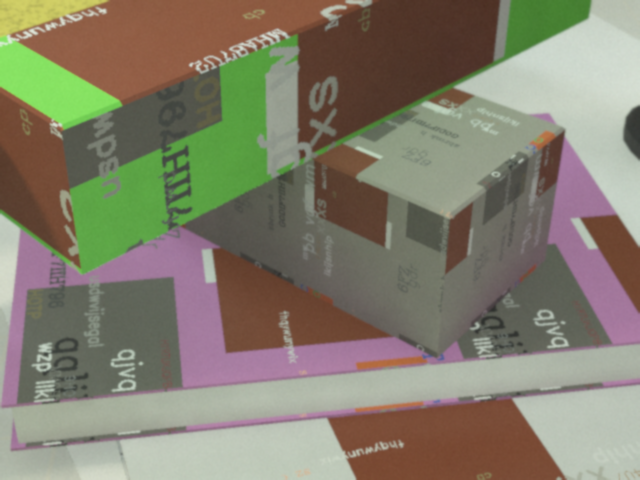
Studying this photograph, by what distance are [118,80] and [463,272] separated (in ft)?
0.33

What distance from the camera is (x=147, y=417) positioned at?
0.28 metres

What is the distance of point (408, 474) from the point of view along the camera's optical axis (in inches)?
10.76

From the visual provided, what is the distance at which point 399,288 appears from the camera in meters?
0.28

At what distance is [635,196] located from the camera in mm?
397

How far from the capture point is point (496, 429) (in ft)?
0.94

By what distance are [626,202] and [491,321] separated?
0.397ft

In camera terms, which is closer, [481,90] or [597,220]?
[597,220]

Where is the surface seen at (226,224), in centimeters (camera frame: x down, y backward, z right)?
(-0.4, -31.5, -2.7)

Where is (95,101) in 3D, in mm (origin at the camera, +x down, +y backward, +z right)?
(-28, -224, -46)

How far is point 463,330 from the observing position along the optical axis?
29.0cm

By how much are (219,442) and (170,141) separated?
8.5 centimetres

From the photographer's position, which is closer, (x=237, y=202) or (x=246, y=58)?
(x=246, y=58)

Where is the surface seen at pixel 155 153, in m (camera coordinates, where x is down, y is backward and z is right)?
(-0.019, -0.237, -0.035)

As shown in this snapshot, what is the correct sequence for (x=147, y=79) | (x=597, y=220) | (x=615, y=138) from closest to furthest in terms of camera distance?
(x=147, y=79)
(x=597, y=220)
(x=615, y=138)

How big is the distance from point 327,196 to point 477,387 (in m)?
0.07

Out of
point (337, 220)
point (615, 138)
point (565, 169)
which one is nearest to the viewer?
point (337, 220)

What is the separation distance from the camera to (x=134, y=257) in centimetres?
31.9

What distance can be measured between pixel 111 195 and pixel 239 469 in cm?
8.2

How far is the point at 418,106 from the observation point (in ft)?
0.99

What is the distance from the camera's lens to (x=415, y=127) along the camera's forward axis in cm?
29.1

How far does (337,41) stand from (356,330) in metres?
0.08

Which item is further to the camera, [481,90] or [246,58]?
[481,90]
